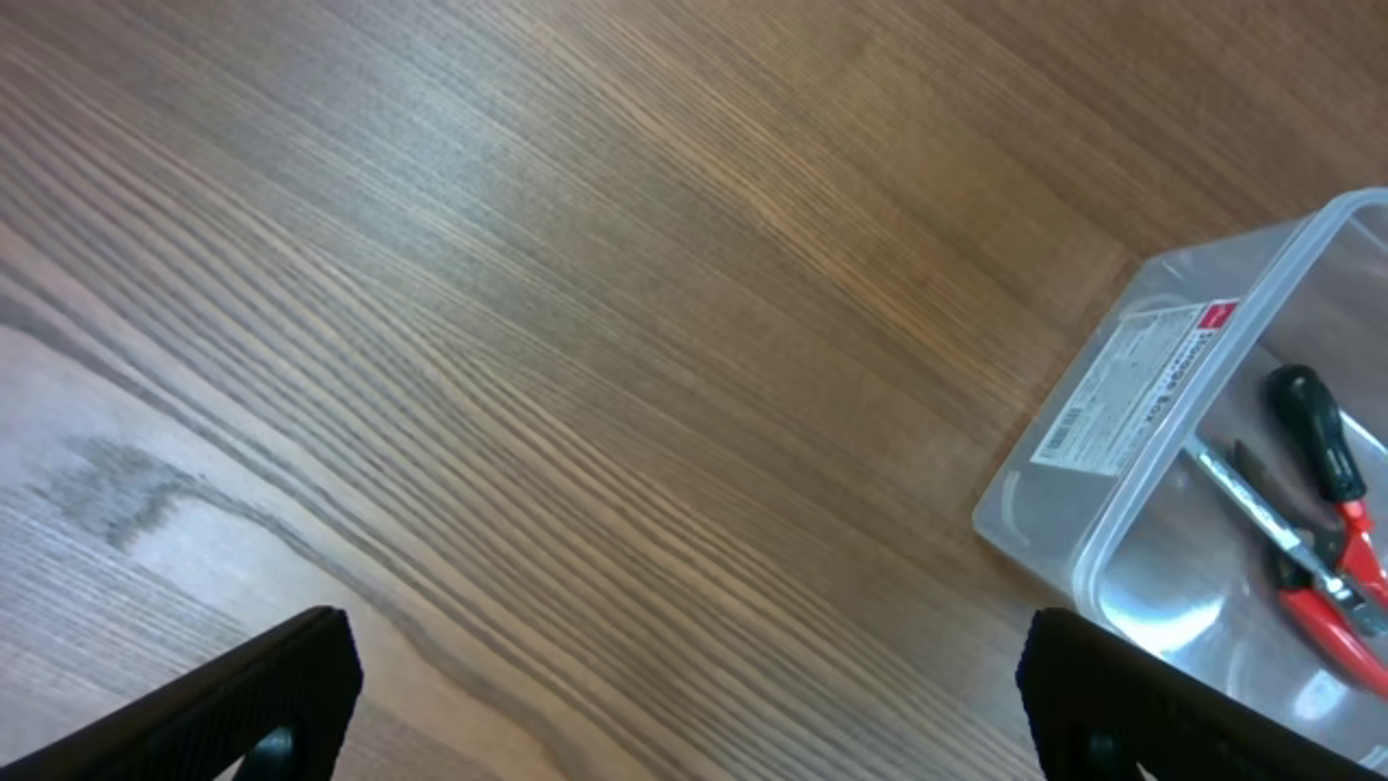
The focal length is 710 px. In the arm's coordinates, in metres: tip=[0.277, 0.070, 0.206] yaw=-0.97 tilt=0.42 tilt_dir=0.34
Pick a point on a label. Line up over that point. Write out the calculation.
Label: pixel (1159, 343)
Where the gripper would land: (632, 442)
Offset right in the picture ~ 0.204 m
Offset up in the picture ~ 0.047 m
Picture right, in the arm's axes = (cos(yaw), sin(yaw)) = (cos(-0.97), sin(-0.97)) = (0.565, -0.825)
Picture up, in the arm's axes = (-sin(yaw), cos(yaw)) = (0.825, 0.565)
Move = offset right * picture right + offset up * picture up = 0.204 * (0.565, -0.825) + 0.047 * (0.825, 0.565) = (0.154, -0.142) m
New position = tip + move = (0.277, 0.070) + (0.154, -0.142) = (0.431, -0.072) m
Length of the move = sqrt(0.154**2 + (-0.142)**2) = 0.209 m
Lined up already (within 0.02 m)? 0.209 >= 0.02, so no
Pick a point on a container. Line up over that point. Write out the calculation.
Container: pixel (1100, 508)
Where the gripper would land: (632, 442)
Offset right in the picture ~ 0.159 m
Offset up in the picture ~ -0.012 m
Picture right, in the arm's axes = (cos(yaw), sin(yaw)) = (cos(-0.97), sin(-0.97)) = (0.565, -0.825)
Picture up, in the arm's axes = (-sin(yaw), cos(yaw)) = (0.825, 0.565)
Move = offset right * picture right + offset up * picture up = 0.159 * (0.565, -0.825) + (-0.012) * (0.825, 0.565) = (0.080, -0.138) m
New position = tip + move = (0.277, 0.070) + (0.080, -0.138) = (0.357, -0.068) m
Length of the move = sqrt(0.080**2 + (-0.138)**2) = 0.160 m
Lined up already (within 0.02 m)? 0.160 >= 0.02, so no
